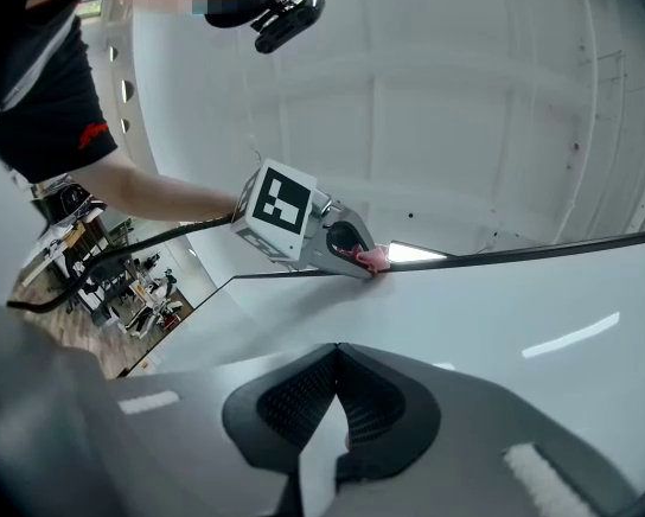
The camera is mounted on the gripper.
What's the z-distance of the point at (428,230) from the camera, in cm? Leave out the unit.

204.2

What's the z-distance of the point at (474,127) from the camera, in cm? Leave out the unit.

116.7

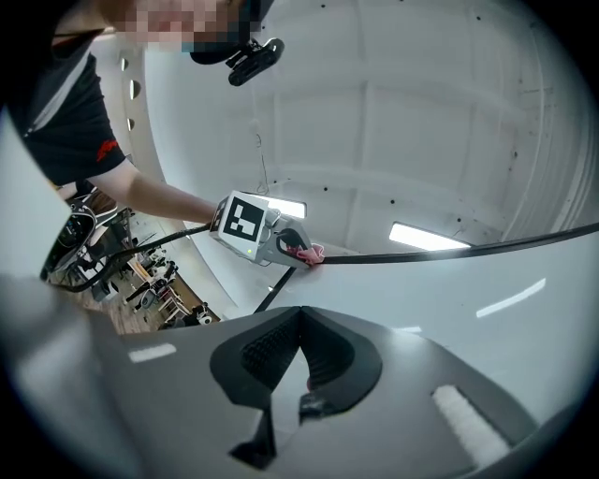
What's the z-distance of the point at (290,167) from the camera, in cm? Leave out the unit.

236.0

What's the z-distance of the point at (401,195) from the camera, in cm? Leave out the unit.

171.9

